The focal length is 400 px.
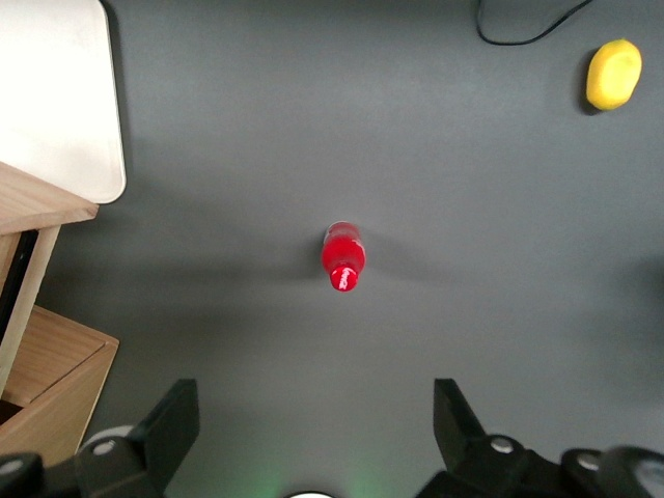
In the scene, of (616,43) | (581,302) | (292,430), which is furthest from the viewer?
(292,430)

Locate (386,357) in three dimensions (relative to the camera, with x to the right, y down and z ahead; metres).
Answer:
(0.078, 0.170, 0.628)

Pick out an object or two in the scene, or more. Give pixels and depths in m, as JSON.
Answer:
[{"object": "drawer", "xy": [43, 201], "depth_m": 0.355}, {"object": "red bottle", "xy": [342, 256], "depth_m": 0.423}]

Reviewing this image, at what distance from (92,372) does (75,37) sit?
0.451 m

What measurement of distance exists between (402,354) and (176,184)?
42.1 centimetres

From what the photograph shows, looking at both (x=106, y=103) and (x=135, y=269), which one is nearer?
(x=106, y=103)

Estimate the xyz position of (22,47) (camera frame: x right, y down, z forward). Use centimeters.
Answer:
(-41.0, -26.3, 51.7)

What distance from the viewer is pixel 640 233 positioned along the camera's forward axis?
23.04 inches

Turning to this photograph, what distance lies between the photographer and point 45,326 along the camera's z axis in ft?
1.872

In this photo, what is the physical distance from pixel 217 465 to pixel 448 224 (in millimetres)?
552

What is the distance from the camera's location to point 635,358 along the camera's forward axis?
24.95 inches

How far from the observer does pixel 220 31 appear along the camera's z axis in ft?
1.691

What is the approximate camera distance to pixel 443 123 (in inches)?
21.49

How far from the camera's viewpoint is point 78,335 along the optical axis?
23.08 inches

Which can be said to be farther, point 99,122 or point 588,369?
point 588,369

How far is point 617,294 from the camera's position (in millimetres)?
607

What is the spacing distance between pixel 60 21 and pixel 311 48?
0.324 metres

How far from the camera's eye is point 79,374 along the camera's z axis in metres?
0.520
